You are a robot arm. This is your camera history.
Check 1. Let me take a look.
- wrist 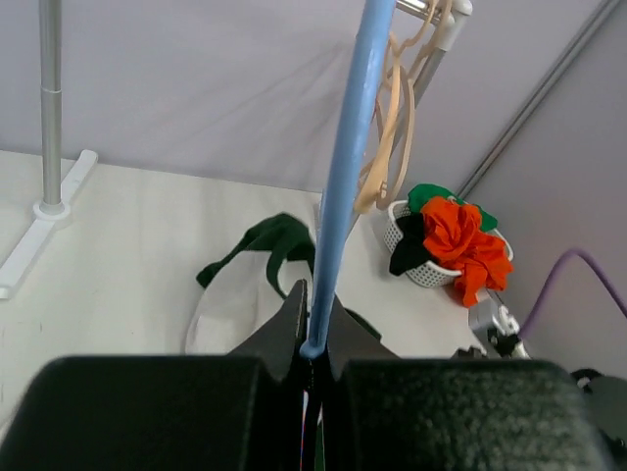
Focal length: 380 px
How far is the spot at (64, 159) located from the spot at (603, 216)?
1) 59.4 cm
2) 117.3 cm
2)
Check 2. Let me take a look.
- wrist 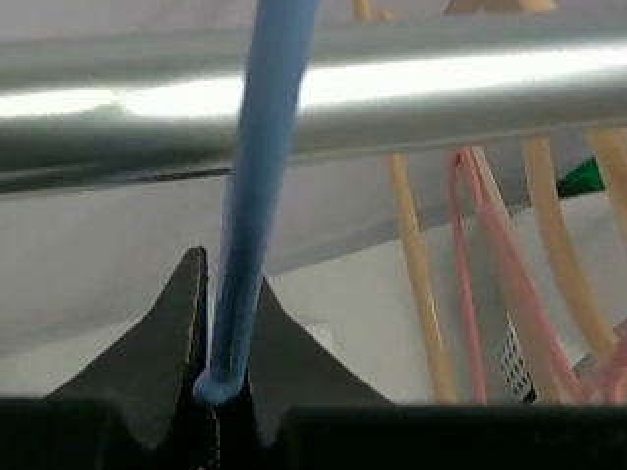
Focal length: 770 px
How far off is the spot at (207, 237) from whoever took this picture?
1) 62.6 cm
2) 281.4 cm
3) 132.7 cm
1)
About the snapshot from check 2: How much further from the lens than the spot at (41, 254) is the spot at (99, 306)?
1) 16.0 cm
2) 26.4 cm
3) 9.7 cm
3)
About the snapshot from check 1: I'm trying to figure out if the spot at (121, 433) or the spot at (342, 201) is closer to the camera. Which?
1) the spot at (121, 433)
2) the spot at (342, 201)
1)
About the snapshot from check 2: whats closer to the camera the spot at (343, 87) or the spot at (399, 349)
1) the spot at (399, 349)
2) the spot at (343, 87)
2)
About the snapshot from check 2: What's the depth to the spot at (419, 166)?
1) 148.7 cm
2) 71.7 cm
2)
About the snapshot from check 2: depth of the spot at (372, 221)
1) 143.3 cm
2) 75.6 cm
2)
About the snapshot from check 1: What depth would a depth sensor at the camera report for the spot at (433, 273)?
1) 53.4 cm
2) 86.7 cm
2)
